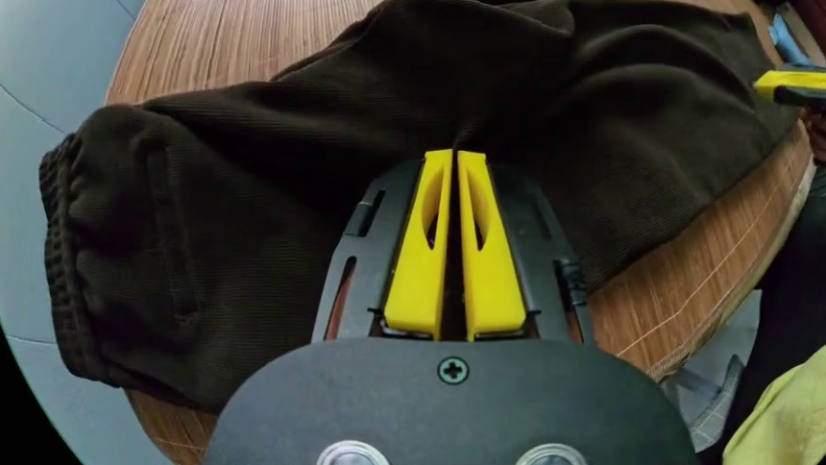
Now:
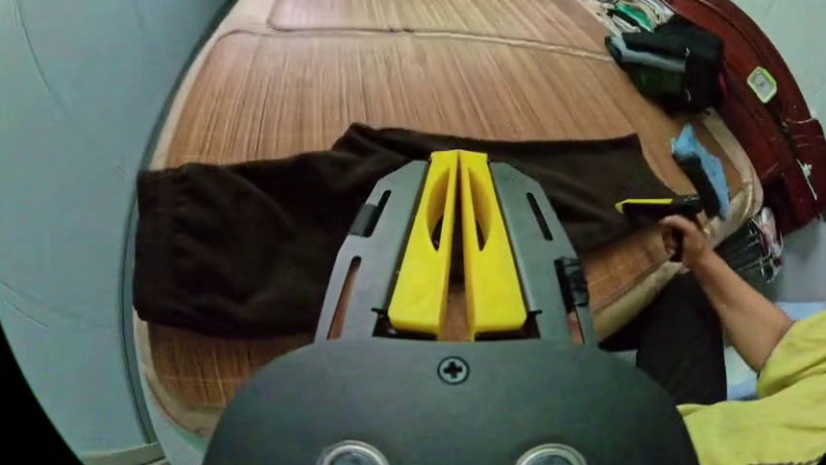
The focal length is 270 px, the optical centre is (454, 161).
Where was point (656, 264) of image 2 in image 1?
[794, 187]
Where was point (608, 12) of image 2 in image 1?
out of view
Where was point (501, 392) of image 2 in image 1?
on the gripper
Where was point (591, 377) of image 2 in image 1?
on the gripper
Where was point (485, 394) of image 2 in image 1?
on the gripper
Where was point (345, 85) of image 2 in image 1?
out of view
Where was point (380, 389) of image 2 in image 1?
on the gripper
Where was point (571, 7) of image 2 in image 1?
out of view
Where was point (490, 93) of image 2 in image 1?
out of view
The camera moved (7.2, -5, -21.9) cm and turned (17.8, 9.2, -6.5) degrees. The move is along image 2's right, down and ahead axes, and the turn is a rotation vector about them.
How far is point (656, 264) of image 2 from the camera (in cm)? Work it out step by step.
In image 1: (794, 187)
Lens distortion: too large to triangulate
Estimated depth ≈ 50.7 cm
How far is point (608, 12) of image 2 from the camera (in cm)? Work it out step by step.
In image 1: out of view, so can't triangulate
Estimated depth ≈ 153.2 cm
